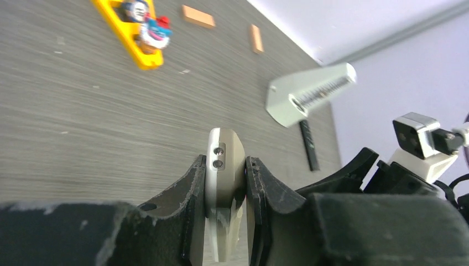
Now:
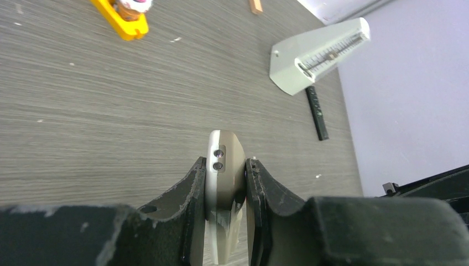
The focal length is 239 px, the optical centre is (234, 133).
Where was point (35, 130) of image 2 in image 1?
[59, 140]
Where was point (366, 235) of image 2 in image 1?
on the gripper
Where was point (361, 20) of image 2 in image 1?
[347, 65]
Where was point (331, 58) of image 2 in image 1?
[322, 96]
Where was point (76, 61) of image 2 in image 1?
[100, 84]
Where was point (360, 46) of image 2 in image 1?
[347, 87]
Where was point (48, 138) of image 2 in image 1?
[69, 147]
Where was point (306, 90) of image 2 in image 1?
[300, 123]
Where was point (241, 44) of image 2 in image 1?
[242, 78]
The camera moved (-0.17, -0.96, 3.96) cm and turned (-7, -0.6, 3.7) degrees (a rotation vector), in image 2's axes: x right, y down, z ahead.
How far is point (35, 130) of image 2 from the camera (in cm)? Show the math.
Same point in image 1: (59, 140)
Lens distortion: small
Corrected for the turn = (59, 140) rotated by (7, 0.6, -3.7) degrees = (63, 122)
Parallax in x = 63 - 35 = 28 px
Pixels from centre = 63 - 234 = -171 px
Depth = (focal length · move right - pixels from centre · move ahead) / parallax = (239 · (-0.17) - (-171) · 3.96) / 28 = (-40.63 - (-677.16)) / 28 = 636.53 / 28 = 22.7 cm
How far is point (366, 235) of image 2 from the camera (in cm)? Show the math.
Same point in image 1: it moves with the camera, so can't triangulate
Depth by eye ≈ 3.2 cm
